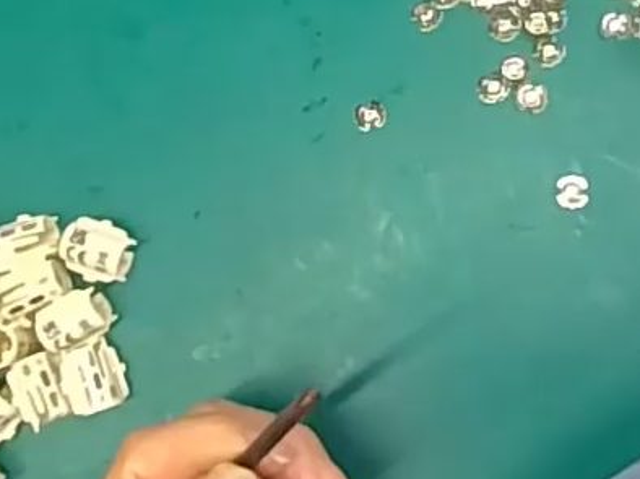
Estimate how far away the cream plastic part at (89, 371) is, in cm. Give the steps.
Edges: (79, 345), (108, 410)
Physical span ≈ 2.3 cm
Span in pixels = √((108 - 79)² + (410 - 345)²) = 71 px
Focal length ≈ 950 px
Depth = focal length · physical span / span in pixels = 950 · 2.3 / 71 = 30.8 cm
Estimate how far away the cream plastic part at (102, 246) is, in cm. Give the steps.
Edges: (57, 247), (136, 247)
Physical span ≈ 2.7 cm
Span in pixels = 136 - 57 = 79 px
Depth = focal length · physical span / span in pixels = 950 · 2.7 / 79 = 32.5 cm
